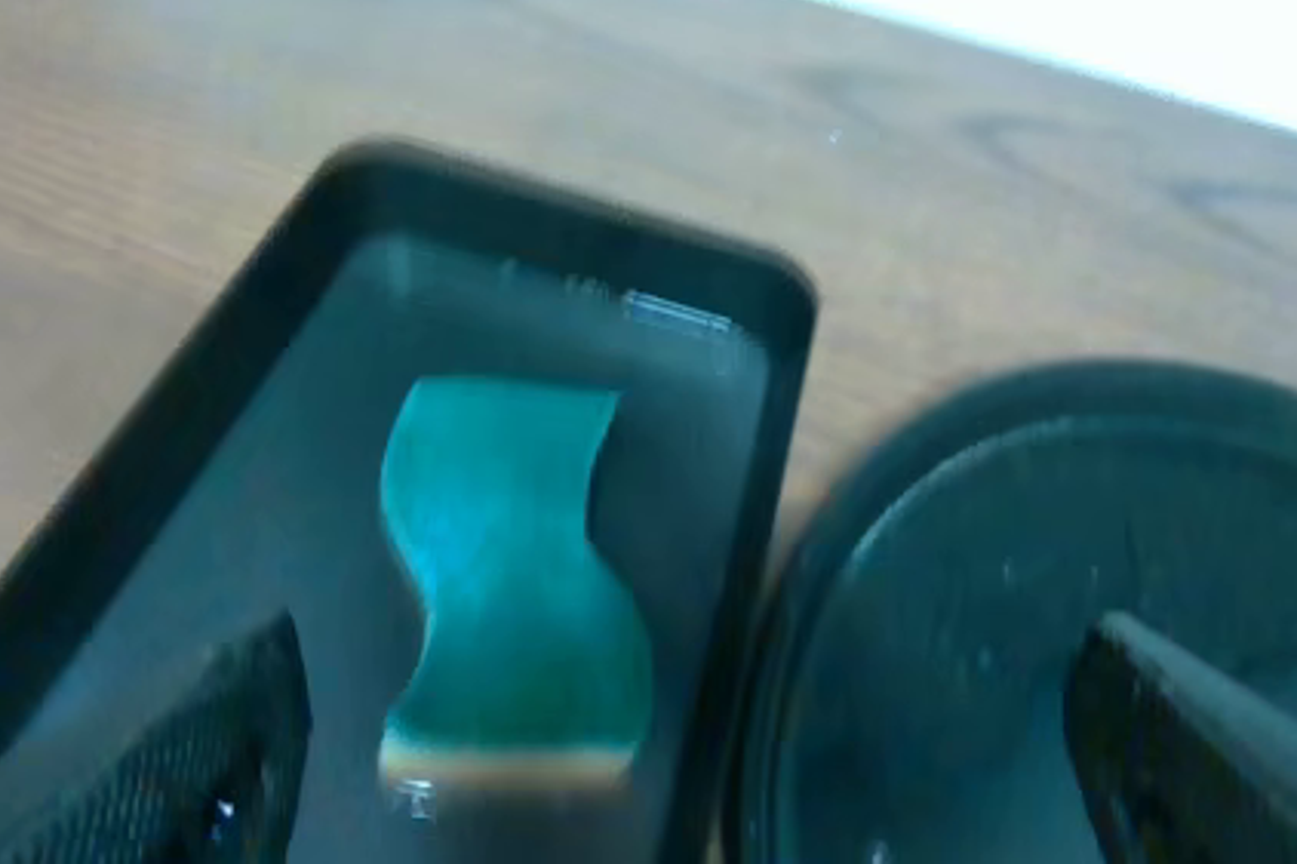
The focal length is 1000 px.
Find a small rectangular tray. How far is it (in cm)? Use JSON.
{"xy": [431, 269], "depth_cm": 38.9}
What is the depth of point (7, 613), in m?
0.249
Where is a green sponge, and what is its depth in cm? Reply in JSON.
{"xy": [520, 711], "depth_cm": 25.6}
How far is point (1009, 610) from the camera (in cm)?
33.3
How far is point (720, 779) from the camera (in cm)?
27.2
